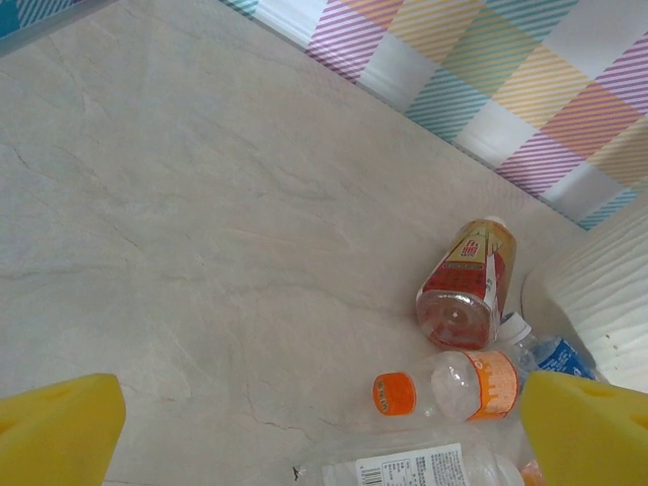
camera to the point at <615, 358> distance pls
36.4 cm.
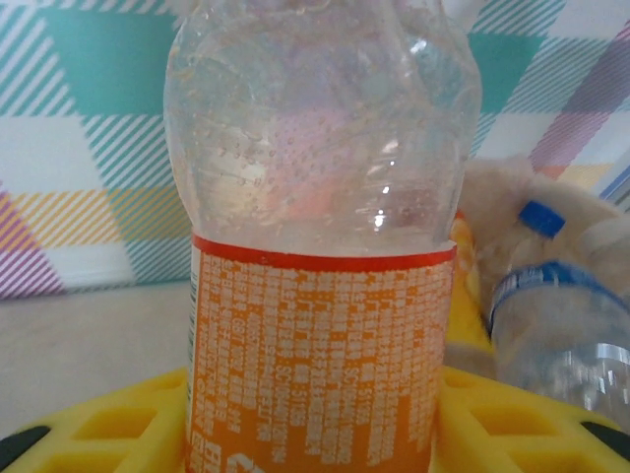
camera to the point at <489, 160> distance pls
29.5 cm.
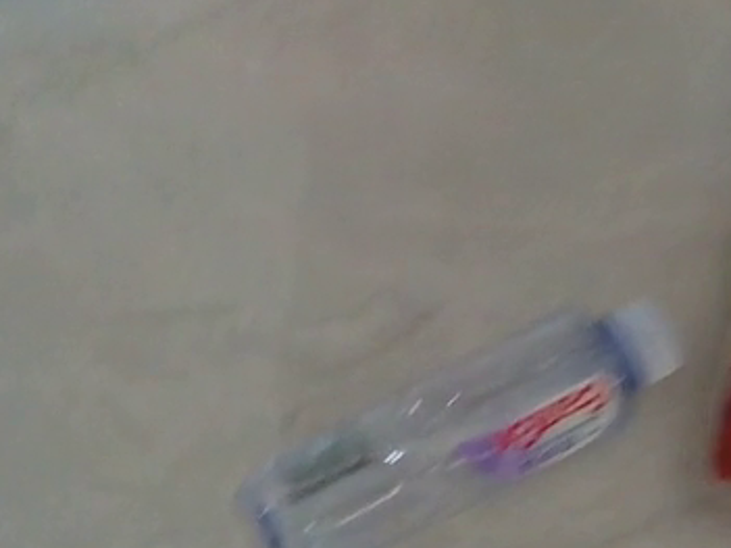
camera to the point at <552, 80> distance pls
42.1 cm.
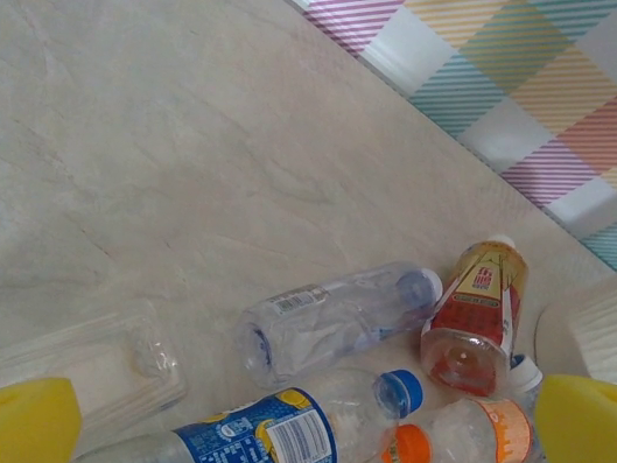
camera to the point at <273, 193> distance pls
39.0 cm.
